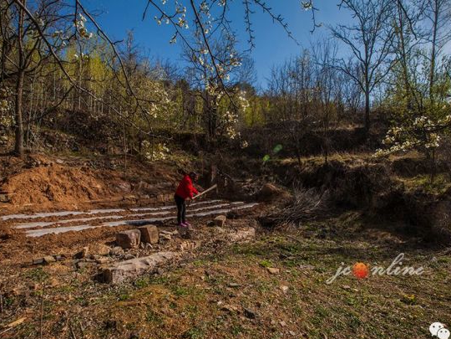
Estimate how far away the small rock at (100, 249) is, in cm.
535.2
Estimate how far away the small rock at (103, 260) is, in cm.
488.1
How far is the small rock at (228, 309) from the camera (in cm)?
349.3
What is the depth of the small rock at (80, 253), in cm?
503.9
